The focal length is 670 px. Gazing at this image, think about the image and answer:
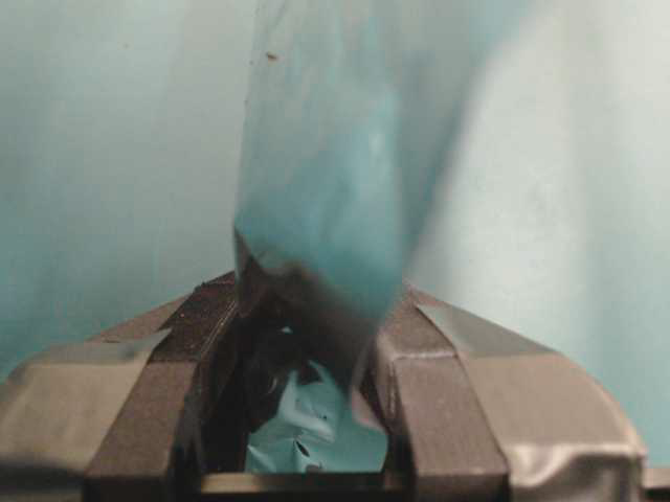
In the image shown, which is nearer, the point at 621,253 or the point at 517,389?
the point at 517,389

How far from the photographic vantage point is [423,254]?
18.1 centimetres

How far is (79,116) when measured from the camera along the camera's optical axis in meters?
0.187

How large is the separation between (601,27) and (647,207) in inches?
2.80

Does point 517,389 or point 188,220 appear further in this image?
point 188,220

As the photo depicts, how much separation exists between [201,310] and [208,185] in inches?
3.05

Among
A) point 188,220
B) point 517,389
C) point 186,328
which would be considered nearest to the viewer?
point 517,389

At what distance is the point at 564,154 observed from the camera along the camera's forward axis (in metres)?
0.198

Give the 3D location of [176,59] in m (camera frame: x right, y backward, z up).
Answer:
(-0.044, -0.200, 0.056)

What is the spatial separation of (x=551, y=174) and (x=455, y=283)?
48 millimetres

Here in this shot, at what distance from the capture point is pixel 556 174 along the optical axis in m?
0.195

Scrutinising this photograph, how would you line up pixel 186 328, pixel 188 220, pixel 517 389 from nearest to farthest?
1. pixel 517 389
2. pixel 186 328
3. pixel 188 220

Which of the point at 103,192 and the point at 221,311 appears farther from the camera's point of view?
the point at 103,192

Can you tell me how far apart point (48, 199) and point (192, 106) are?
1.88 inches

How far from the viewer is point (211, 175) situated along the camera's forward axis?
18.3 cm

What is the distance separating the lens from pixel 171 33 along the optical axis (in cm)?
20.5

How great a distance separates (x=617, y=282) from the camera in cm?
18.0

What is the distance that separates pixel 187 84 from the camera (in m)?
0.196

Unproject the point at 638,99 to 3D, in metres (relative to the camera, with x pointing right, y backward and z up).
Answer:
(0.100, -0.211, 0.047)

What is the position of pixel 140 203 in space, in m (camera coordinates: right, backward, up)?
(-0.048, -0.176, 0.011)

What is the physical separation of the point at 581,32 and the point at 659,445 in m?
0.135

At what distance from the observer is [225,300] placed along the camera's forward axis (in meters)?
0.115

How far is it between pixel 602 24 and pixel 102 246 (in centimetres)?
17.8
